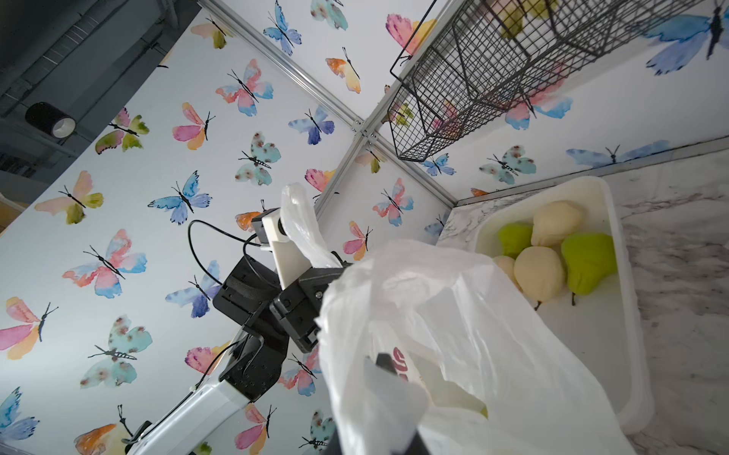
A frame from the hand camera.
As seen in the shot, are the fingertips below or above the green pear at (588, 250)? below
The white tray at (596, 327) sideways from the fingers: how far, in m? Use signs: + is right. +0.325
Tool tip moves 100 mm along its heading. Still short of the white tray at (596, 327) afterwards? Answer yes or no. yes
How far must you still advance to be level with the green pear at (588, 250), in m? 0.256
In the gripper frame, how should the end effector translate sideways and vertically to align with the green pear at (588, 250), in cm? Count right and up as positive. [+31.9, -10.6]
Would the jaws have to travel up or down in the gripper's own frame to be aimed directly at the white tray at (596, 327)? down
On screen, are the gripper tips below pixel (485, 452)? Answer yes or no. no
